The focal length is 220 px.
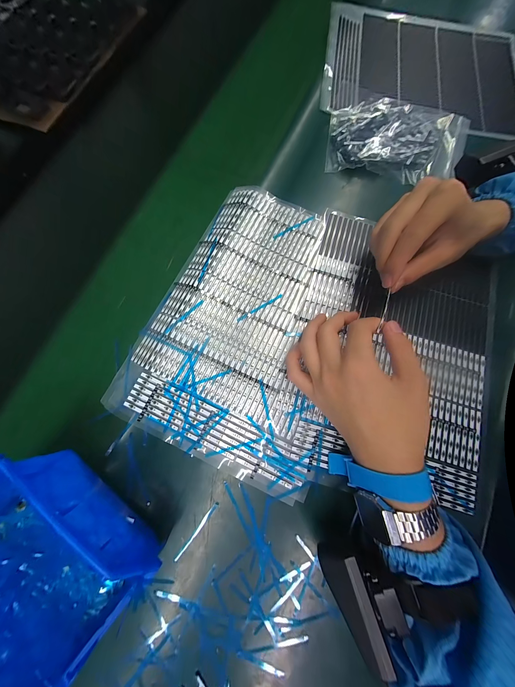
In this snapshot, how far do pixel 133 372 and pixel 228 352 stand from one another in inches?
3.96

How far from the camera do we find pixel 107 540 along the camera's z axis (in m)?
0.167

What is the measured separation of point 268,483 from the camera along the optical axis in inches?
8.68

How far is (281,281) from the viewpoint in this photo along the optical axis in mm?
264

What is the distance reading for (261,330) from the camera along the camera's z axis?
9.88 inches

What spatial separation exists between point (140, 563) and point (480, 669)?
22.1cm

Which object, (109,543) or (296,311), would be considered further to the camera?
(296,311)

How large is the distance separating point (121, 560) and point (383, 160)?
0.491 meters

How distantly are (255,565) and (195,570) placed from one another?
0.055m

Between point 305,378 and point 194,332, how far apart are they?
0.128 m

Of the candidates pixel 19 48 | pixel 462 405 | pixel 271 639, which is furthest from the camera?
pixel 19 48

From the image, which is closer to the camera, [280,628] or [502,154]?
[280,628]

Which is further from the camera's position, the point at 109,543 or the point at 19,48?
the point at 19,48

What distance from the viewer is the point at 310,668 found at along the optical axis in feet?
0.646

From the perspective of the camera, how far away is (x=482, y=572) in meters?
0.156

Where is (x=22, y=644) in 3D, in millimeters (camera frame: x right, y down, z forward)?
(-170, 217, 161)

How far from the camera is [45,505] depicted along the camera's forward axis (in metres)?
0.155

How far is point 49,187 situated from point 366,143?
1.683 ft

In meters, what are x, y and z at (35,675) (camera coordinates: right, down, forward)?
(-0.154, 0.230, 0.155)

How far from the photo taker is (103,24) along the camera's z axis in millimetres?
365

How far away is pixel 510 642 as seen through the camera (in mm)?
131

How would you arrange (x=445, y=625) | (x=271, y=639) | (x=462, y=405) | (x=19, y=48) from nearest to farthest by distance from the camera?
(x=445, y=625) → (x=271, y=639) → (x=462, y=405) → (x=19, y=48)

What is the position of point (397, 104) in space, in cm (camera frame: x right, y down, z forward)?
(19.6, -33.3, 31.2)
